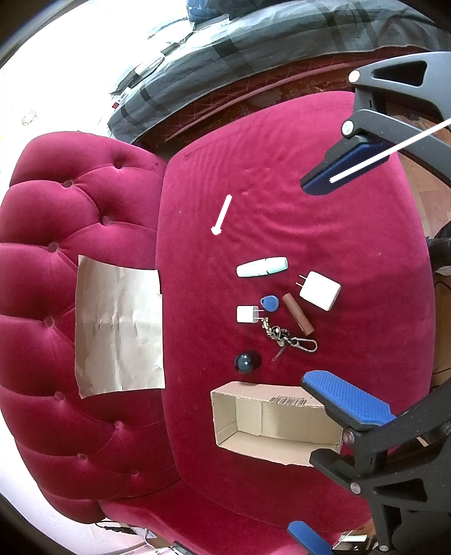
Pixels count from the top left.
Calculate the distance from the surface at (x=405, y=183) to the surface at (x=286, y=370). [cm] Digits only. 37.8
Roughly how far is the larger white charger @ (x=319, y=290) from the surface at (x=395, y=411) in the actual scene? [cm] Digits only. 23.9
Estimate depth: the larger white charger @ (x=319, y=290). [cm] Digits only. 29.0
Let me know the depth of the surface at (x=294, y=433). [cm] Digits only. 29.3
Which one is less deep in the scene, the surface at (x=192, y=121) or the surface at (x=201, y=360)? surface at (x=201, y=360)
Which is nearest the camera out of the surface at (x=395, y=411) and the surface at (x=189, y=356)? surface at (x=395, y=411)
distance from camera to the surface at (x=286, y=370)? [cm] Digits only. 32.4
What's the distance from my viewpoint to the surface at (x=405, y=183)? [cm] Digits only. 25.2
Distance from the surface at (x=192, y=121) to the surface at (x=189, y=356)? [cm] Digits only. 78.3
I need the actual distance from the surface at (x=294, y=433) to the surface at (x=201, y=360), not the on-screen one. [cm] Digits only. 23.7
